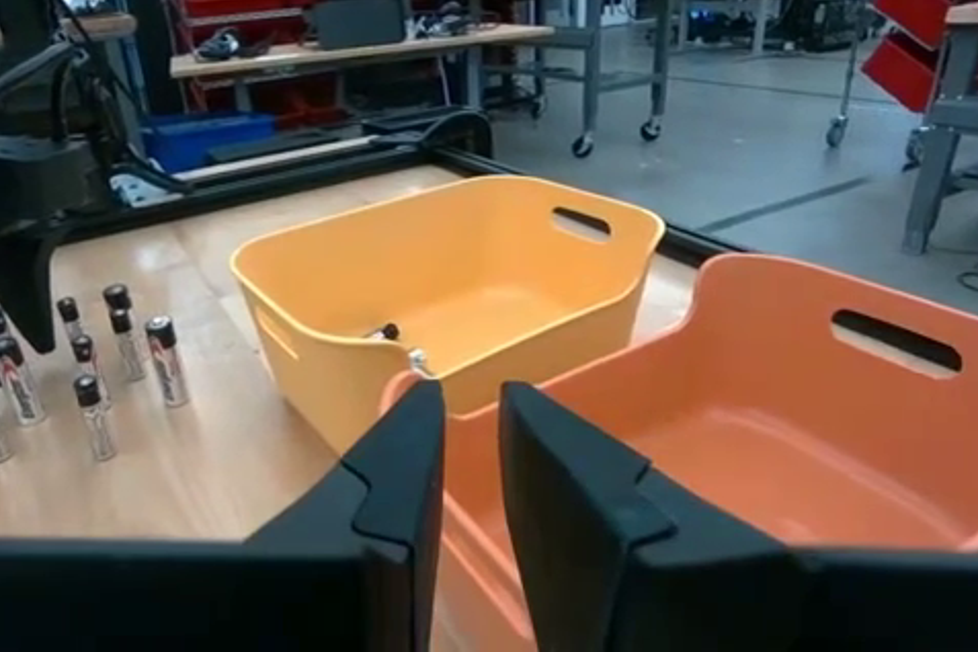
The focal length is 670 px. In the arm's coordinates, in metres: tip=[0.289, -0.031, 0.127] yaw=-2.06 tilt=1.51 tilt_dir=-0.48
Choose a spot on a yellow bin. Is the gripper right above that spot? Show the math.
Yellow bin: pixel (495, 263)
Where the gripper would land: below the image
Gap right in the image: about 0.032 m
Gap up in the image: about 0.315 m
Image right, in the arm's axes = (cos(yaw), sin(yaw)) = (cos(-2.06), sin(-2.06)) = (-0.470, -0.883)
Image up, in the arm's axes = (-sin(yaw), cos(yaw)) = (0.883, -0.470)
Move = gap right * image right + gap up * image up = 0.032 * (-0.470, -0.883) + 0.315 * (0.883, -0.470) = (0.263, -0.176) m
Target = tip + move = (0.289, -0.031) + (0.263, -0.176) = (0.552, -0.207) m
Length of the move = sqrt(0.263^2 + (-0.176)^2) = 0.316 m
Lined up (within 0.02 m)? 0.316 >= 0.02, so no
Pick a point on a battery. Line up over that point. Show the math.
Battery: pixel (163, 337)
Where the gripper would land: below the image
Gap right in the image: about -0.151 m
Gap up in the image: about 0.211 m
Image right, in the arm's axes = (cos(yaw), sin(yaw)) = (cos(-2.06), sin(-2.06)) = (-0.470, -0.883)
Image up, in the arm's axes = (-sin(yaw), cos(yaw)) = (0.883, -0.470)
Move = gap right * image right + gap up * image up = -0.151 * (-0.470, -0.883) + 0.211 * (0.883, -0.470) = (0.257, 0.034) m
Target = tip + move = (0.289, -0.031) + (0.257, 0.034) = (0.546, 0.003) m
Length of the move = sqrt(0.257^2 + 0.034^2) = 0.259 m
Already lined up (within 0.02 m)? 0.259 >= 0.02, so no
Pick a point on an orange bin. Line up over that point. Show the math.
Orange bin: pixel (864, 447)
Where the gripper would land: below the image
Gap right in the image: about 0.160 m
Gap up in the image: about 0.126 m
Image right, in the arm's axes = (cos(yaw), sin(yaw)) = (cos(-2.06), sin(-2.06)) = (-0.470, -0.883)
Image up, in the arm's axes = (-sin(yaw), cos(yaw)) = (0.883, -0.470)
Move = gap right * image right + gap up * image up = 0.160 * (-0.470, -0.883) + 0.126 * (0.883, -0.470) = (0.036, -0.201) m
Target = tip + move = (0.289, -0.031) + (0.036, -0.201) = (0.325, -0.232) m
Length of the move = sqrt(0.036^2 + (-0.201)^2) = 0.204 m
Already lined up (within 0.02 m)? 0.204 >= 0.02, so no
